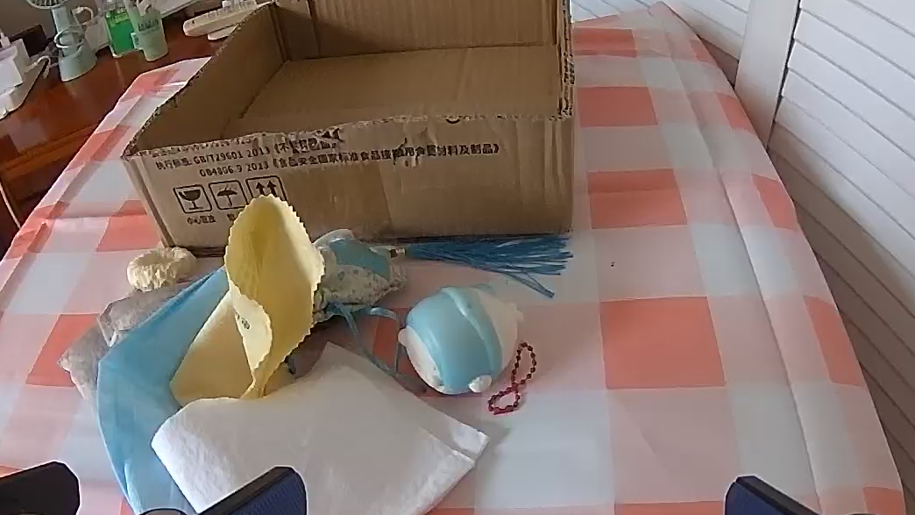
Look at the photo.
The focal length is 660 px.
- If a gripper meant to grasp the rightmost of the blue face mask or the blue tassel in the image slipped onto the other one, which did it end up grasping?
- the blue face mask
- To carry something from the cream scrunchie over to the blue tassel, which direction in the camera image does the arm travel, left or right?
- right
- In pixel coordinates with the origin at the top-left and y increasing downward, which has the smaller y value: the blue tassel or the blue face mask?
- the blue tassel
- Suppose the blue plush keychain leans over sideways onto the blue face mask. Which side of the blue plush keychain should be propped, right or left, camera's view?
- left
